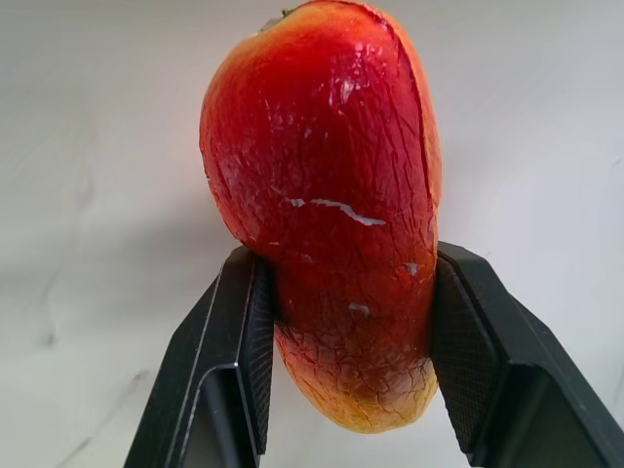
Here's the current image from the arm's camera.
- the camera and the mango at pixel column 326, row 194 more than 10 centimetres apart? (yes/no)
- No.
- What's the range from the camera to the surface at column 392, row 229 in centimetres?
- 6.7 centimetres.
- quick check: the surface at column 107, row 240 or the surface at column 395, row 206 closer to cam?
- The surface at column 395, row 206.
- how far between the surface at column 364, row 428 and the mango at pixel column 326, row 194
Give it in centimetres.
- 6.3 centimetres.
